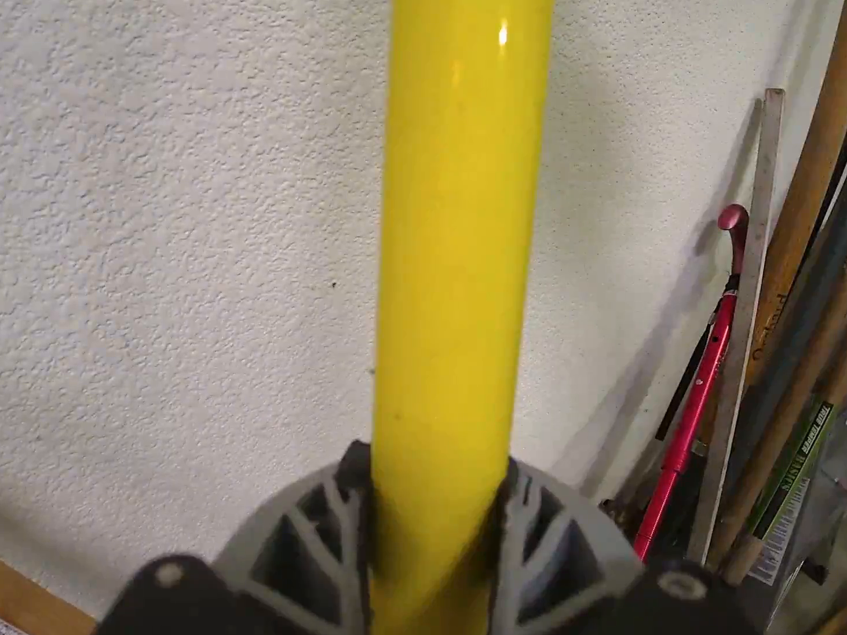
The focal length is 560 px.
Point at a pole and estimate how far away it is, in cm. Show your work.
Location: (460, 146)
Endpoints: (381, 238), (530, 246)
Span in pixels = √((530 − 381)² + (246 − 238)²) = 149 px
Real span ≈ 2.8 cm
Distance from the camera = focal length × real span / span in pixels = 560 × 2.8 / 149 = 10.5 cm
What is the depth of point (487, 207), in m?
0.099
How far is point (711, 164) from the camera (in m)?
0.530
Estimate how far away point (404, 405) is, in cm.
10.9
